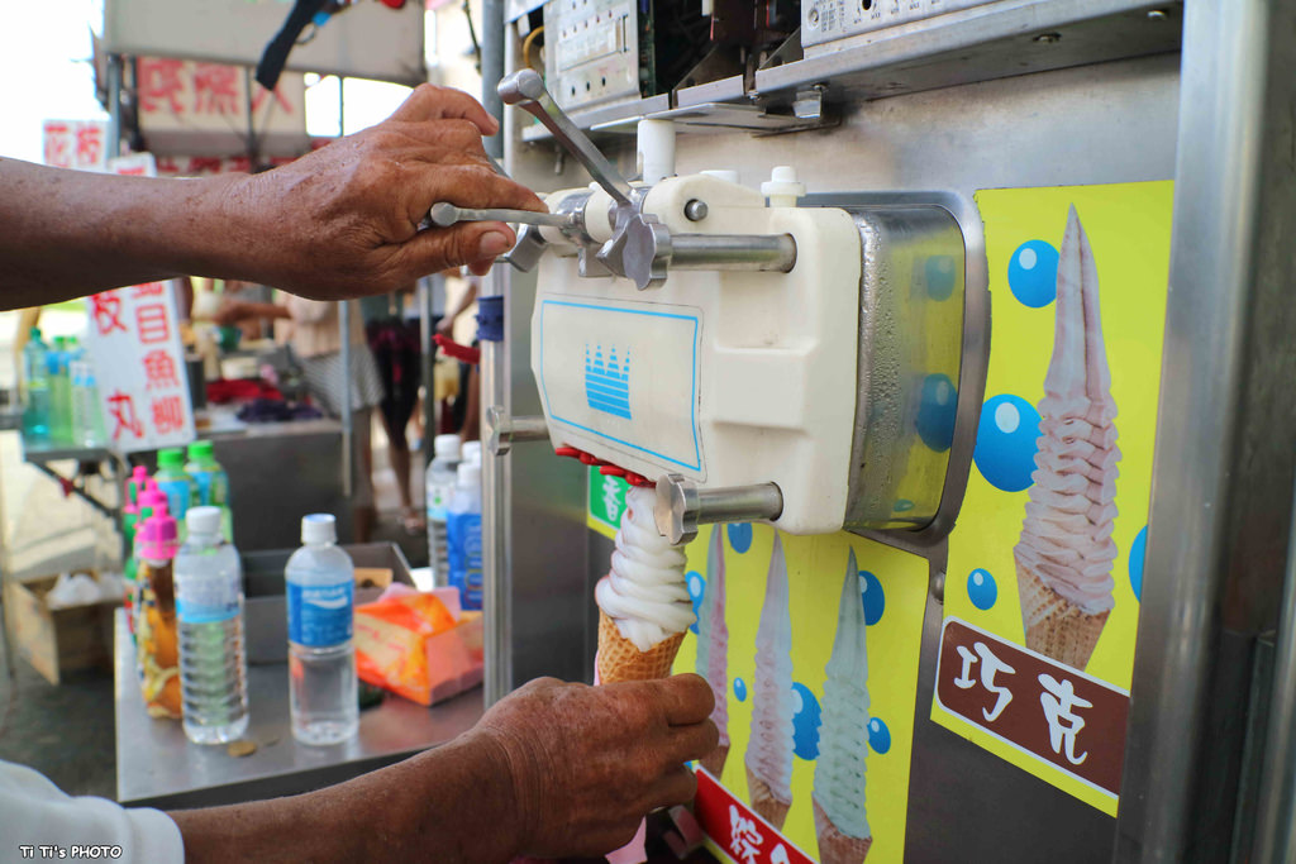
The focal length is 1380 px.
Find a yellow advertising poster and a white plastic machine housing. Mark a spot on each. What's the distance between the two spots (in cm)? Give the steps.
Yellow advertising poster: at (1057, 483), depth ≈ 78.9 cm
White plastic machine housing: at (710, 354), depth ≈ 81.0 cm
Difference across the image ≈ 21.1 cm
Depth difference = 81.0 - 78.9 = 2.1 cm
Total distance = √(difference across the image² + depth difference²) = √(21.1² + 2.1²) = 21.2 cm
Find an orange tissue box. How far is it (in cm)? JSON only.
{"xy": [418, 647], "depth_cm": 150.4}
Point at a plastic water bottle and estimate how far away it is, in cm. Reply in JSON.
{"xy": [211, 631], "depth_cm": 146.3}
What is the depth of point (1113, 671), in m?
0.766
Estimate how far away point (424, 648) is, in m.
1.502
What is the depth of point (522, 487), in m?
1.304
